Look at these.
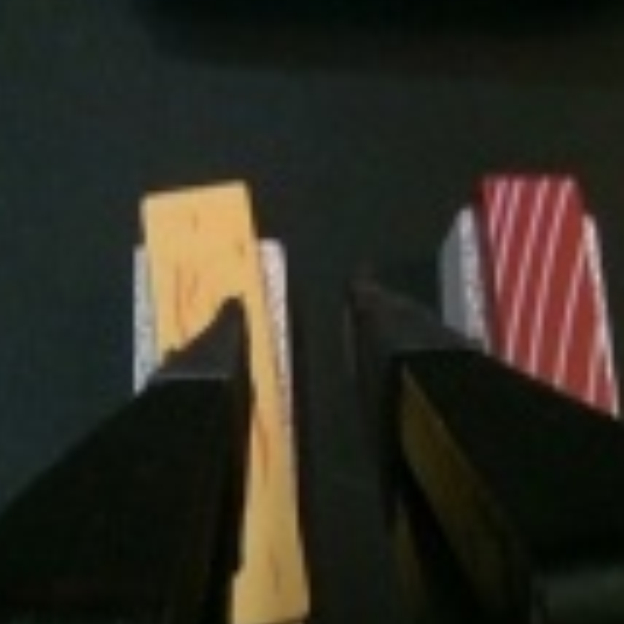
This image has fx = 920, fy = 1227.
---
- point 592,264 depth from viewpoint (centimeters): 22.5
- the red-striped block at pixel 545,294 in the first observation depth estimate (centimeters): 21.5
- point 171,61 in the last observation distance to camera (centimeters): 24.9
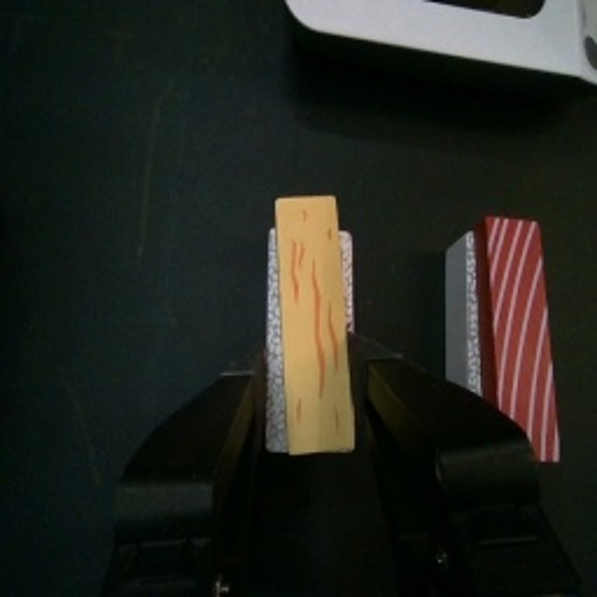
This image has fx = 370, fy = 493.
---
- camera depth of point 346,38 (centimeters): 16.2
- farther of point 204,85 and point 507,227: point 204,85
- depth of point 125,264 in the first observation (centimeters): 23.4
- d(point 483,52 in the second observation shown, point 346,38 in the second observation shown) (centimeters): 6.2
